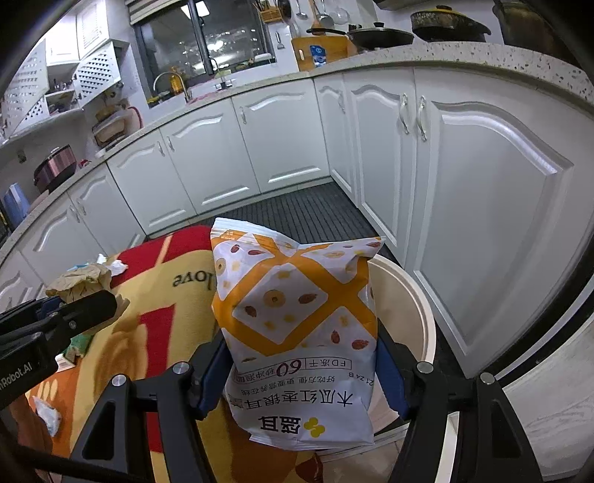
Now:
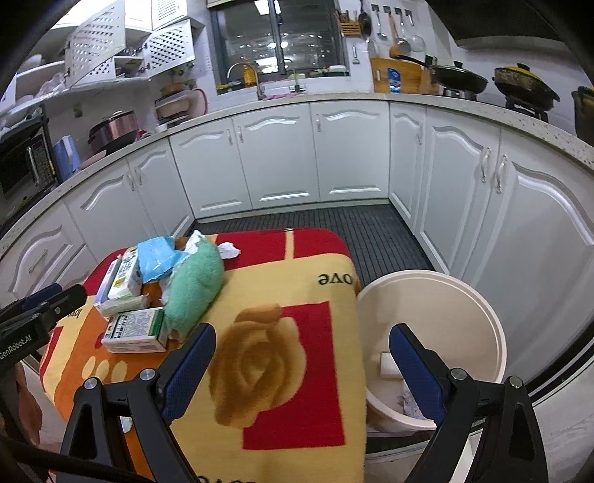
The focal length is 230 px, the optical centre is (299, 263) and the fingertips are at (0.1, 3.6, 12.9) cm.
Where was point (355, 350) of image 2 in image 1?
[190, 351]
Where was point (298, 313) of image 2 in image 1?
[151, 319]
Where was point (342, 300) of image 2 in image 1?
[188, 300]
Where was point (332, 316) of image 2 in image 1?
[174, 319]
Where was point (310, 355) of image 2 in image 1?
[151, 359]
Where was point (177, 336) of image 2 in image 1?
[78, 352]
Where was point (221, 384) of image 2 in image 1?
[99, 390]
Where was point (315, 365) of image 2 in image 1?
[152, 369]
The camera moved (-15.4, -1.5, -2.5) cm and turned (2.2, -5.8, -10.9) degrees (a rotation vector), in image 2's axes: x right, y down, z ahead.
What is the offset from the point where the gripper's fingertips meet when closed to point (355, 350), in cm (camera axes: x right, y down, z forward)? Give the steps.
In image 1: (190, 351)
Lens distortion: too large to triangulate
Depth ≈ 21.3 cm
Right of the camera ≈ 5.6 cm
Down from the camera ≈ 8.7 cm
From the fingertips = (right, down, depth) - fingertips = (5.6, 8.7, 21.3) - (0.1, 3.6, 12.9) = (5.5, 5.1, 8.4) cm
Would closing now pinch that exact spot? no
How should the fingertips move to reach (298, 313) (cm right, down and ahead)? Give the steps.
In image 1: (151, 319)
Lens distortion: too large to triangulate
Depth ≈ 25.3 cm
Right of the camera = (x - centre x) * depth / focal length = (298 - 299) * 25.3 / 230 = -0.1 cm
Down from the camera = (y - centre y) * depth / focal length = (313 - 263) * 25.3 / 230 = 5.5 cm
From the fingertips = (right, down, depth) - fingertips = (-0.1, 5.5, 25.3) - (0.1, 3.6, 12.9) = (-0.2, 1.9, 12.4) cm
Would closing now pinch that exact spot? no
